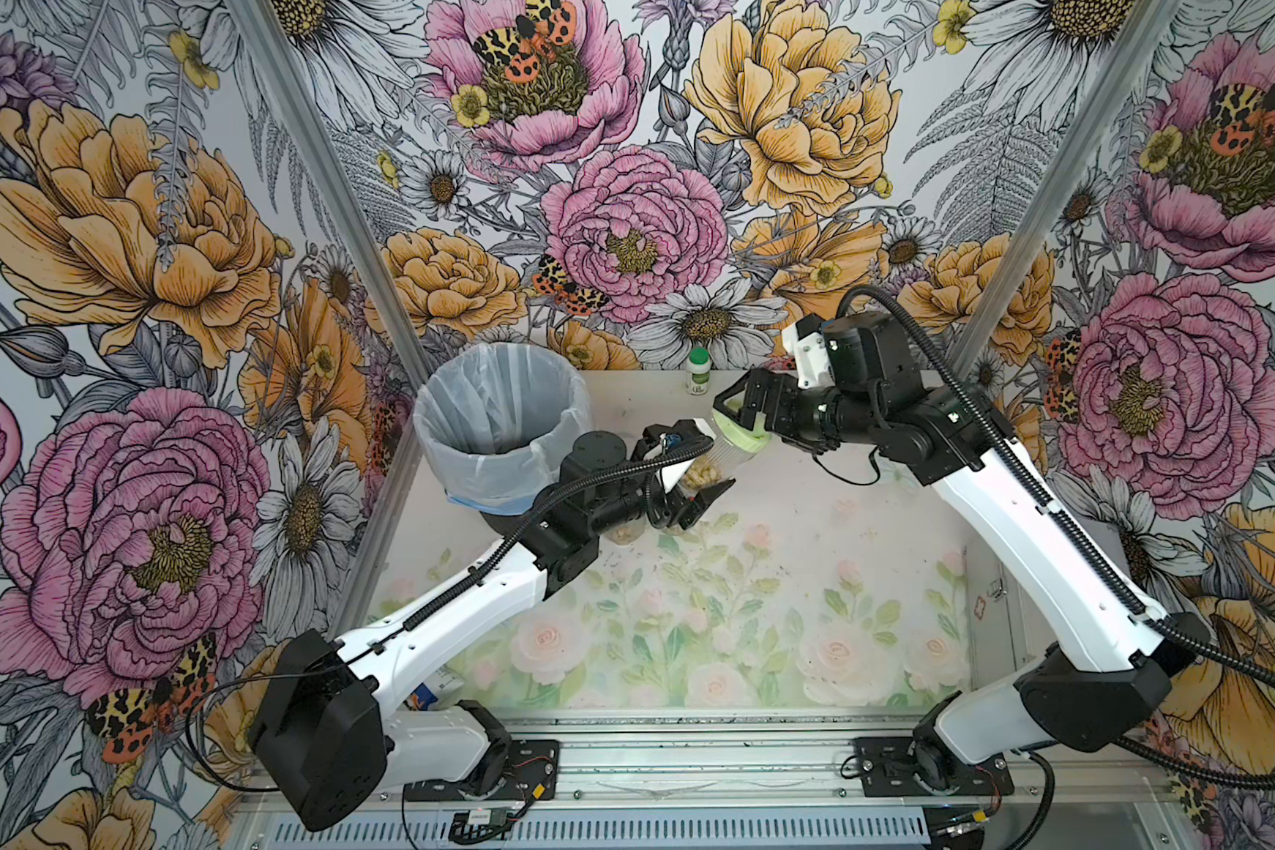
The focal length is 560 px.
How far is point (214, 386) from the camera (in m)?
0.695
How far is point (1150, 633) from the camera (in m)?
0.406
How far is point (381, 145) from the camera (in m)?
0.892
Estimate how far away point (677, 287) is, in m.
1.098
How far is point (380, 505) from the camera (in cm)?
108.5
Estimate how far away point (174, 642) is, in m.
0.636
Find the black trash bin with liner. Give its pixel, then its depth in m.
(486, 409), 0.933 m
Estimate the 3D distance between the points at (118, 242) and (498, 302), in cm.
60.4
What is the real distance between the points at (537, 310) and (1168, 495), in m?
1.072
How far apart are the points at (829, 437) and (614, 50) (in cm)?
64.7
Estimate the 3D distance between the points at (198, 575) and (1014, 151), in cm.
131.2
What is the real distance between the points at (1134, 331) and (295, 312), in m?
1.237
